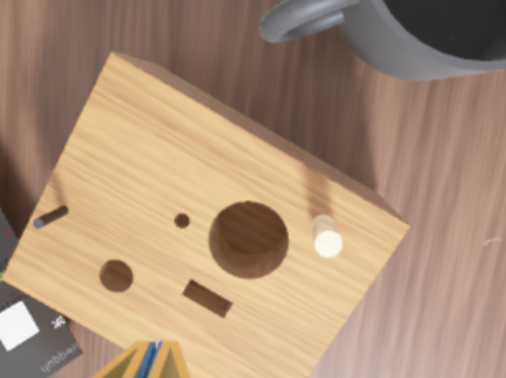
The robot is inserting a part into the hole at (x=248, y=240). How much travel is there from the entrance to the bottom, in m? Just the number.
0.04
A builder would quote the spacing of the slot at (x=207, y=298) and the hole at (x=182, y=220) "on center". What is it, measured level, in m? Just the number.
0.03
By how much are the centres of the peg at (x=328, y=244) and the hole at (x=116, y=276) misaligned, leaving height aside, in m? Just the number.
0.09
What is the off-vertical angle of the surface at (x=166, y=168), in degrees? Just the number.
90
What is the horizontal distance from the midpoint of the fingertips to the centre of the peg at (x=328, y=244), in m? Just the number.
0.05
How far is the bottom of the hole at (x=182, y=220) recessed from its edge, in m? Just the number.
0.01
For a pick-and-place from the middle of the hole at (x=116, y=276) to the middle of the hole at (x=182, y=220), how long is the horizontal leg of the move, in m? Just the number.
0.04
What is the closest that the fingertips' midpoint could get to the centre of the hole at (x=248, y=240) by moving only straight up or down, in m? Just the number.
0.02
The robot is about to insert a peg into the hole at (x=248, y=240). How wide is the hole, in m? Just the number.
0.03
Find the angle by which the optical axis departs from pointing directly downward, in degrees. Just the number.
10
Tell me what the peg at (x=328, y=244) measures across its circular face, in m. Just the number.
0.01
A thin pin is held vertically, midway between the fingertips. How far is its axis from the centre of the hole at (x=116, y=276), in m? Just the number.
0.04
